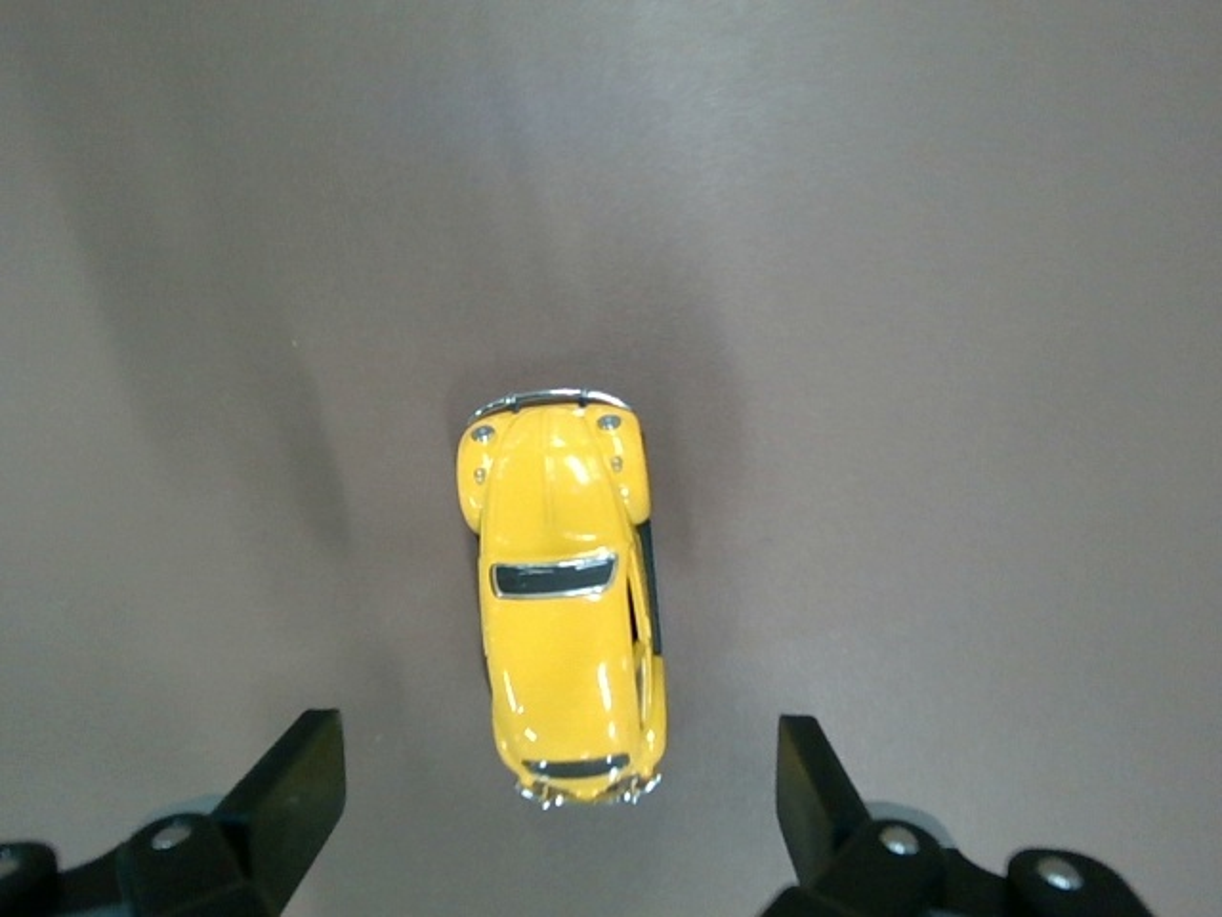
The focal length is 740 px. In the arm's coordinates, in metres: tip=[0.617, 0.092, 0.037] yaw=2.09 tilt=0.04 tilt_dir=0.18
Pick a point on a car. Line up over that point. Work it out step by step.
Car: at (562, 621)
Where the gripper would land: (569, 710)
Gap right in the image ≈ -0.001 m
Gap up in the image ≈ 0.022 m
Image right, in the arm's axes = (cos(yaw), sin(yaw)) = (cos(2.09), sin(2.09)) = (-0.496, 0.868)
Image up, in the arm's axes = (-sin(yaw), cos(yaw)) = (-0.868, -0.496)
Move = gap right * image right + gap up * image up = -0.001 * (-0.496, 0.868) + 0.022 * (-0.868, -0.496) = (-0.019, -0.012) m
Target = tip + move = (0.617, 0.092) + (-0.019, -0.012) = (0.598, 0.080) m
Length of the move = sqrt((-0.019)^2 + (-0.012)^2) = 0.022 m
Lined up before the move (within 0.02 m)? 0.022 >= 0.02, so no
